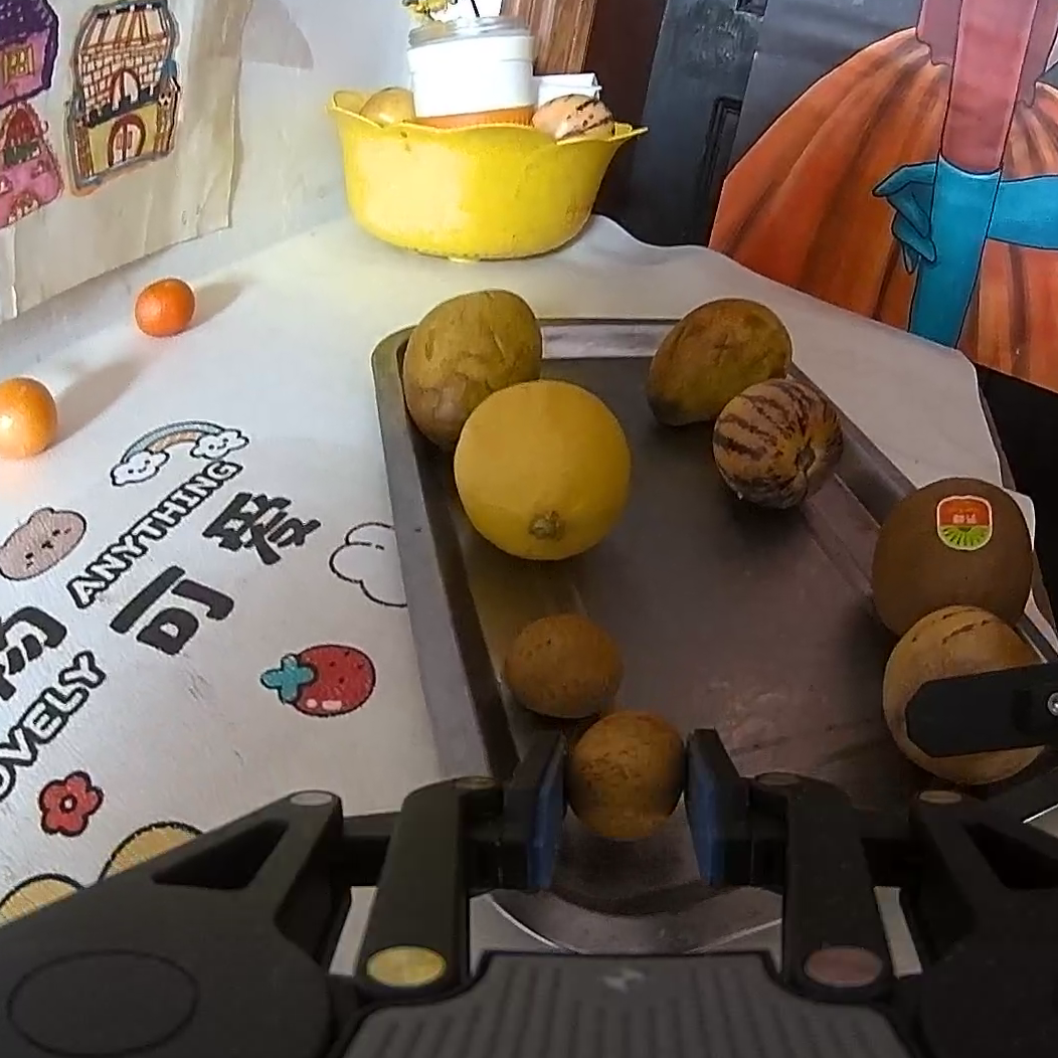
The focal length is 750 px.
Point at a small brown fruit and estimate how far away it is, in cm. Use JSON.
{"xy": [626, 773], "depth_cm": 13.8}
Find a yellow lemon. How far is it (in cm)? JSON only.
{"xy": [543, 470], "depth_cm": 21.5}
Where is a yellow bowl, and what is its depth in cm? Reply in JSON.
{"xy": [468, 183], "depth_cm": 39.4}
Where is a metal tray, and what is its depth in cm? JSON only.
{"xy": [719, 575], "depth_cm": 25.8}
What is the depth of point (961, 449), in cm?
38.6
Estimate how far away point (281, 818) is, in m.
0.085
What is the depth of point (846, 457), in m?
0.320
